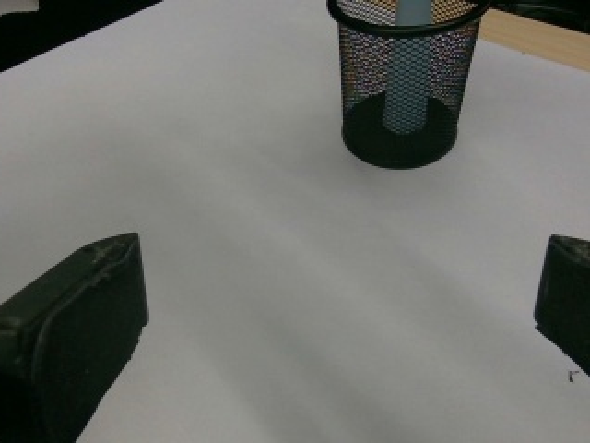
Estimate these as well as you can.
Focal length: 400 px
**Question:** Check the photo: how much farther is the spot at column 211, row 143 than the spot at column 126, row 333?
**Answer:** 240 mm

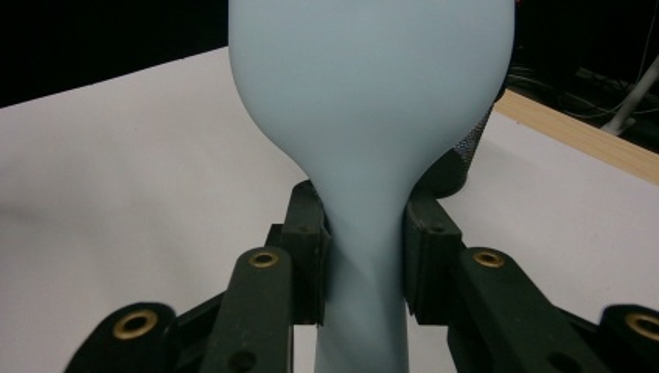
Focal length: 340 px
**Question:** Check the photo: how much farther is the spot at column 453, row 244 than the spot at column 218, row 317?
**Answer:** 21 mm

